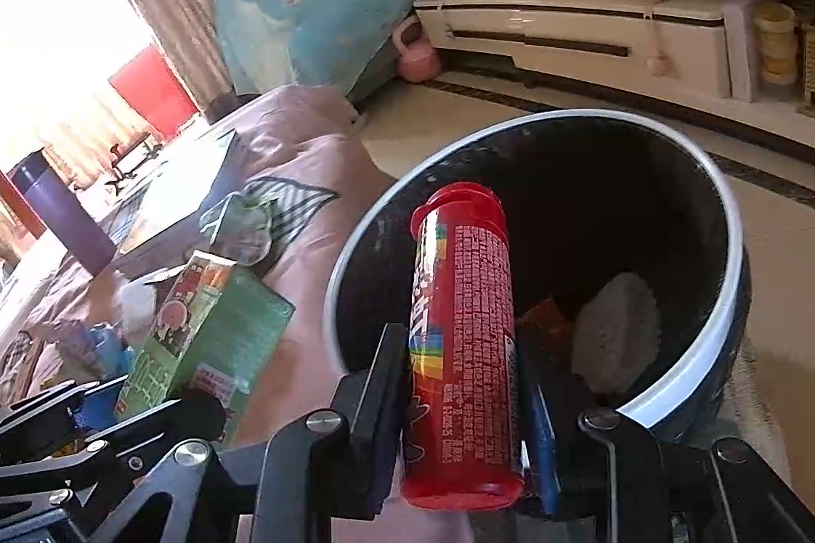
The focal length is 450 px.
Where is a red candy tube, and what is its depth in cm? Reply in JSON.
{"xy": [463, 348], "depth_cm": 9.7}
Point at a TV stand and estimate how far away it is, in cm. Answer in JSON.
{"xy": [666, 35], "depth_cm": 78.9}
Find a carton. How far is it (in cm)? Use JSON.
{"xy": [208, 340], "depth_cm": 12.8}
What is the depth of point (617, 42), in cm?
91.5
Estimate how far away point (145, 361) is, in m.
0.14
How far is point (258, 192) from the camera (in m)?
0.40
